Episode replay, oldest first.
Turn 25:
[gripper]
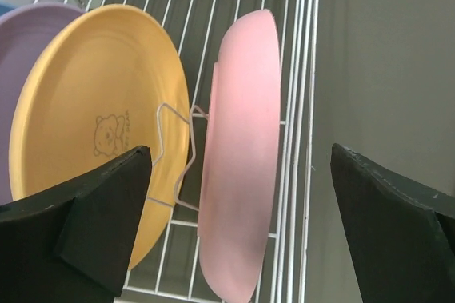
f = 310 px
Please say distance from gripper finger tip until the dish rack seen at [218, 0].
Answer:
31.2 centimetres
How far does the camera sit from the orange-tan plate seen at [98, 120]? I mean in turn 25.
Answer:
23.1 centimetres
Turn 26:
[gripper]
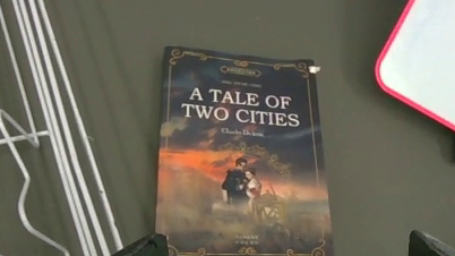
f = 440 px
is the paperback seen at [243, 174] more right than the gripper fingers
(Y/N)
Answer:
N
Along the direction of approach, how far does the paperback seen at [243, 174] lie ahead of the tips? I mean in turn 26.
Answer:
17.0 centimetres
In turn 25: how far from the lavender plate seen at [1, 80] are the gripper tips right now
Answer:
17.4 centimetres
